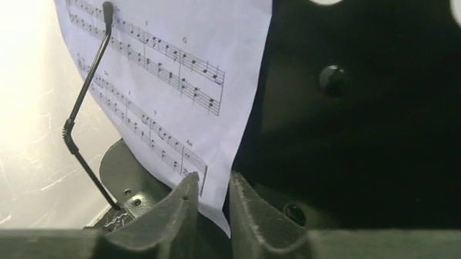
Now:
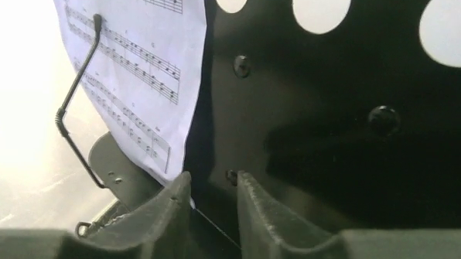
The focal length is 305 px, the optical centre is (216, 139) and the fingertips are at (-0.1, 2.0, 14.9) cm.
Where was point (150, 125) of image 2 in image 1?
[178, 138]
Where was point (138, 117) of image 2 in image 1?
[162, 128]
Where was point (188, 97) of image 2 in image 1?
[236, 108]
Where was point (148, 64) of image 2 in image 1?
[177, 64]
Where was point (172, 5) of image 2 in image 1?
out of view
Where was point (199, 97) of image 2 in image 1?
[253, 108]
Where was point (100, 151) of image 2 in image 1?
[112, 164]
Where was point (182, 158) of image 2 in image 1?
[226, 181]
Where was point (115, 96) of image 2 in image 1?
[131, 100]
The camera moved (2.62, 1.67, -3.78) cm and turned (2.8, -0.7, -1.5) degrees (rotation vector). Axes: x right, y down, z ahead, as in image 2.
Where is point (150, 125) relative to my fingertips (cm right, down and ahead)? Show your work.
In image 1: (178, 138)
Lens distortion: small
Without the rotation = (178, 138) rotated by (-2.8, 0.7, 1.5) degrees = (182, 152)
Shift in x = 182 - 150 = 32 px
Pixels from centre = 182 - 216 = -34 px
Depth = (focal length × move right - pixels from centre × move ahead) / shift = (305 × 2.62 - (-34) × (-3.78)) / 32 = (799.1 - 128.52) / 32 = 670.58 / 32 = 21.0 cm
Right of the camera = (x - centre x) × depth / focal length = (150 - 216) × 21.0 / 305 = -4.5 cm
Down from the camera = (y - centre y) × depth / focal length = (125 - 139) × 21.0 / 305 = -1.0 cm
Offset = (right, down, depth) - fingertips = (-4.5, -1.0, 21.0) - (-0.1, 2.0, 14.9) = (-4.4, -3.0, 6.1) cm
Between the fingers? no
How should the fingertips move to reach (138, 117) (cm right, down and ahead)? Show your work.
In image 1: (162, 128)
Lens distortion: small
Without the rotation = (162, 128) rotated by (-2.8, 0.7, 1.5) degrees = (166, 142)
Shift in x = 166 - 138 = 28 px
Pixels from centre = 166 - 216 = -50 px
Depth = (focal length × move right - pixels from centre × move ahead) / shift = (305 × 2.62 - (-50) × (-3.78)) / 28 = (799.1 - 189) / 28 = 610.1 / 28 = 21.8 cm
Right of the camera = (x - centre x) × depth / focal length = (138 - 216) × 21.8 / 305 = -5.6 cm
Down from the camera = (y - centre y) × depth / focal length = (117 - 139) × 21.8 / 305 = -1.6 cm
Offset = (right, down, depth) - fingertips = (-5.6, -1.6, 21.8) - (-0.1, 2.0, 14.9) = (-5.5, -3.6, 6.9) cm
Between the fingers? no
